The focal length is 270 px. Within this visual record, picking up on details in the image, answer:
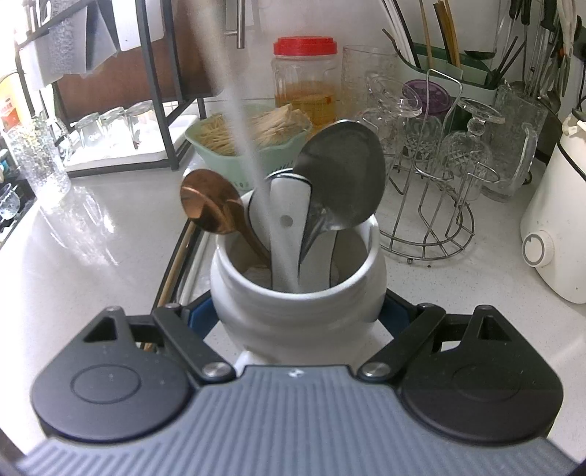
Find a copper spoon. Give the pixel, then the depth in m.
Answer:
(211, 201), 0.092 m

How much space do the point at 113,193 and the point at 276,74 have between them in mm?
300

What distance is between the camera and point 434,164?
298mm

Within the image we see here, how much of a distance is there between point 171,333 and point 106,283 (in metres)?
0.231

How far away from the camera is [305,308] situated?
79 millimetres

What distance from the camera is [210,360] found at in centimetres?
6.0

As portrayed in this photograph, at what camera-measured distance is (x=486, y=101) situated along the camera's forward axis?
0.961 feet

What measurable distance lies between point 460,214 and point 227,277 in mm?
306

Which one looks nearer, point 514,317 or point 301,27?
point 514,317

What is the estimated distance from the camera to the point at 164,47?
12.10 inches

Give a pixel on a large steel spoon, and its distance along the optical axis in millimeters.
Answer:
(341, 176), 92 millimeters

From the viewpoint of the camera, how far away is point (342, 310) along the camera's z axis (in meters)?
0.083

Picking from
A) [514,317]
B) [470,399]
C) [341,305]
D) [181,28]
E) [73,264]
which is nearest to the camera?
[470,399]

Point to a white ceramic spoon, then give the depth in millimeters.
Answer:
(289, 216), 97 millimeters

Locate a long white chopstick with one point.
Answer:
(253, 147)

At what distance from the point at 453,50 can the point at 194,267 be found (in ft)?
1.439

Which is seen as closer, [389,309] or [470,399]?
[470,399]

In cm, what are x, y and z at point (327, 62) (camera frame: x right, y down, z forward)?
(4.2, -22.8, 32.7)

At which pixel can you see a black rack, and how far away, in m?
(154,92), 0.283 m

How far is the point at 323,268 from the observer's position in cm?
10.1

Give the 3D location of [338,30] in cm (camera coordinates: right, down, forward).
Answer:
(6.7, -31.4, 35.0)

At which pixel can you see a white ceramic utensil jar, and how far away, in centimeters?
(297, 315), 8.0 centimeters

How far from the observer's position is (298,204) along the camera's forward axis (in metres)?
0.096
